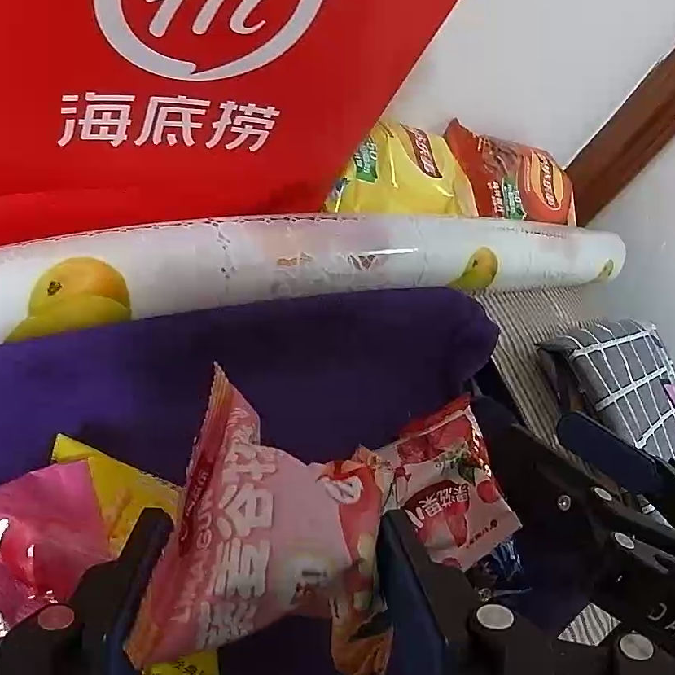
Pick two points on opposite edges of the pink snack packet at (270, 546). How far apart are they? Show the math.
True span ≈ 3.6 cm
Endpoints: (179, 517), (346, 571)
Span in the image = √((346 − 179)² + (571 − 517)²) = 176 px
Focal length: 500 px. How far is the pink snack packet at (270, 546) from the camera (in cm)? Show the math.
Depth = focal length × true span / span in the image = 500 × 3.6 / 176 = 10.2 cm
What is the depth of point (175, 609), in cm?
8.7
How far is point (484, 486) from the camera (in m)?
0.203
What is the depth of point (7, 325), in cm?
16.7
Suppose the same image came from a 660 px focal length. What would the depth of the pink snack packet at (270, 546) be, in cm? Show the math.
Depth = focal length × true span / span in the image = 660 × 3.6 / 176 = 13.5 cm
